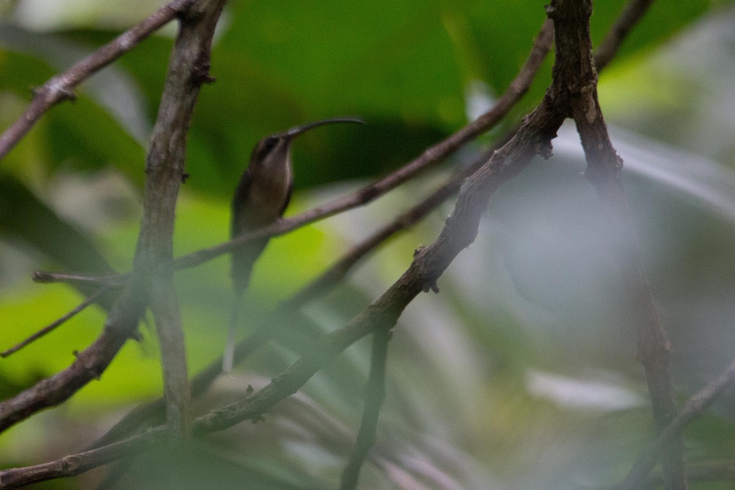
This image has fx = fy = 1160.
The photo places the hummingbird at a depth of 49.9 cm.
